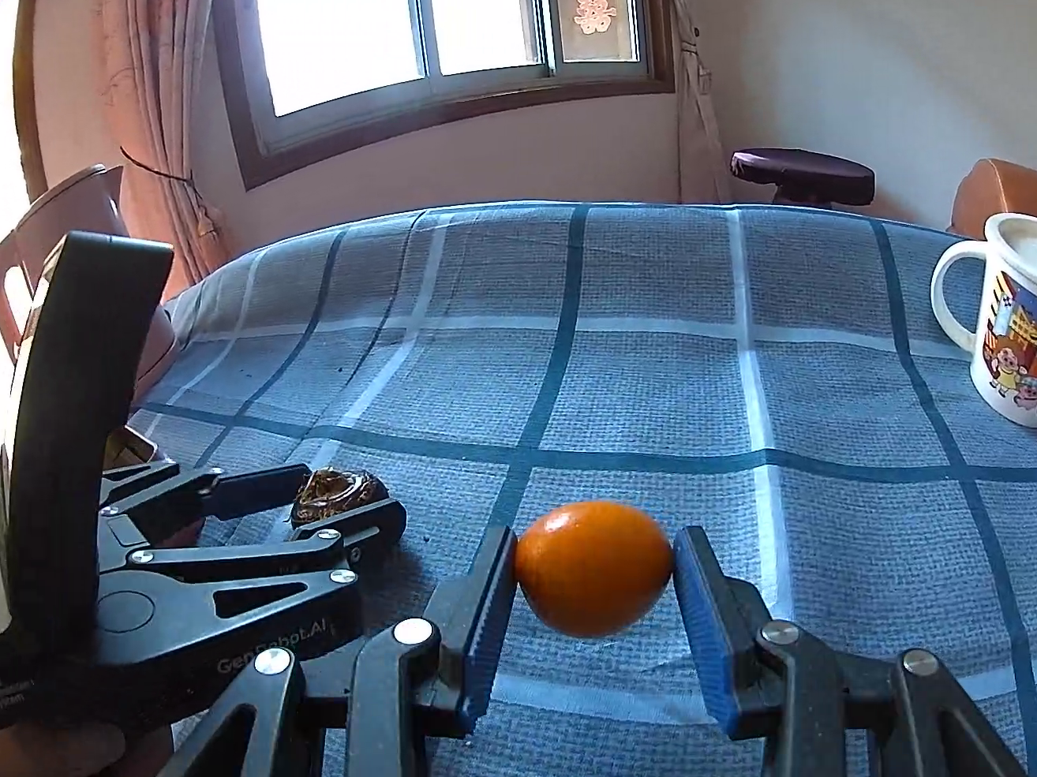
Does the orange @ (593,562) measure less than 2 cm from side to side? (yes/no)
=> No
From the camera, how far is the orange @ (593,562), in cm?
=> 10
